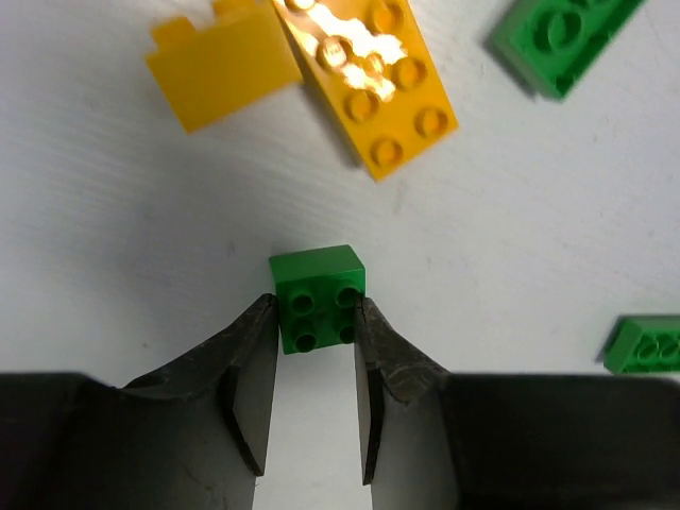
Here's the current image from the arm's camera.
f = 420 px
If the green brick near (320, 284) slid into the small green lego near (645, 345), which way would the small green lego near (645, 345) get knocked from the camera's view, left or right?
Right

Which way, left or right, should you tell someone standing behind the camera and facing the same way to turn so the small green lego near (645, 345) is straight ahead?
Right

